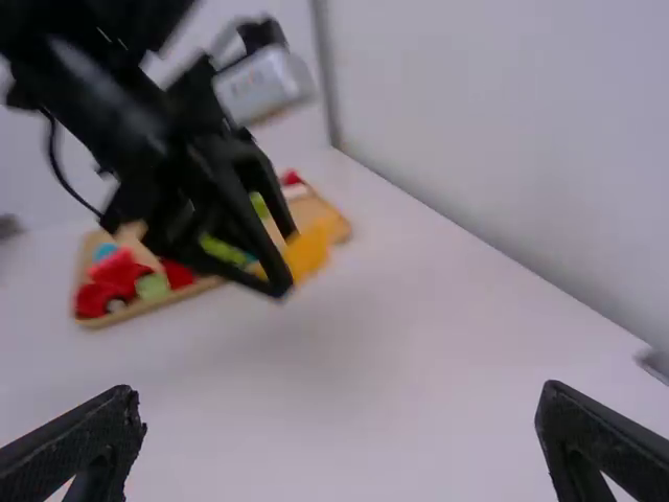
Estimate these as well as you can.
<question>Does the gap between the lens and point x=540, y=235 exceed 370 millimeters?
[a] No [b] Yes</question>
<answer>b</answer>
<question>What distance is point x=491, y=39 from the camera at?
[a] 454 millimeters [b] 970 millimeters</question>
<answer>a</answer>
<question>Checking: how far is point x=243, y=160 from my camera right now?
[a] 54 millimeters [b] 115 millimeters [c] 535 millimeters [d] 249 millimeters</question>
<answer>d</answer>
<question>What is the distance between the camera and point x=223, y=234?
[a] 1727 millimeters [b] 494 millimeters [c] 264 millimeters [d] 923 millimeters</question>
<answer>c</answer>
